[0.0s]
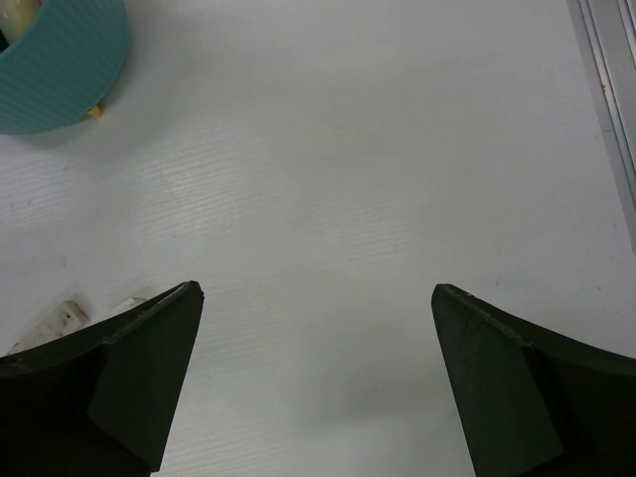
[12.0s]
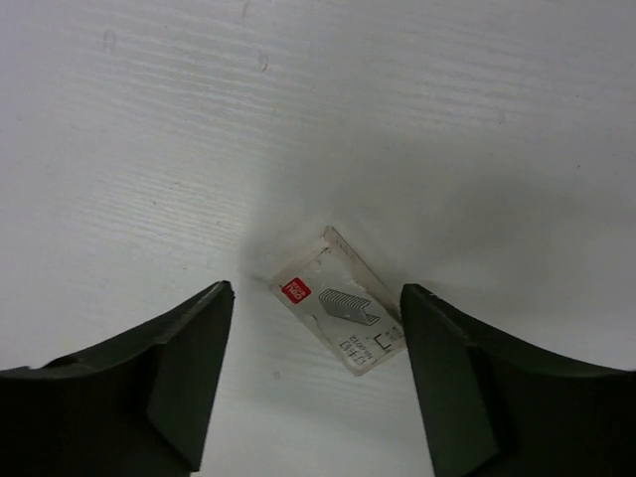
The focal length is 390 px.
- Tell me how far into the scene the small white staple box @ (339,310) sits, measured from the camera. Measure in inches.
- 5.7 inches
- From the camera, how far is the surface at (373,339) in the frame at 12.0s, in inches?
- 5.9 inches
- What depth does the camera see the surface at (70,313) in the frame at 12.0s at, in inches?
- 6.9 inches
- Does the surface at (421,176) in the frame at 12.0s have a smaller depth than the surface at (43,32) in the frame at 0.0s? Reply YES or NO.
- YES
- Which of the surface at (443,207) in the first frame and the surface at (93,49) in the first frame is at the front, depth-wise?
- The surface at (93,49) in the first frame
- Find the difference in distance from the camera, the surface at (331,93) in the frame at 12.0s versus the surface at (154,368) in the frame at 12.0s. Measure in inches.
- 1.9 inches
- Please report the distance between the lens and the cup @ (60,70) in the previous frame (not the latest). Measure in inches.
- 8.6 inches
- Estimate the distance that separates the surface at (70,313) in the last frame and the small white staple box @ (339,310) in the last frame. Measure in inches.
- 4.9 inches
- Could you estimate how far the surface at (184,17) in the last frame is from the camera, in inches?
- 4.9 inches
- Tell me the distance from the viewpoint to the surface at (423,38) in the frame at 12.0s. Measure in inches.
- 4.8 inches
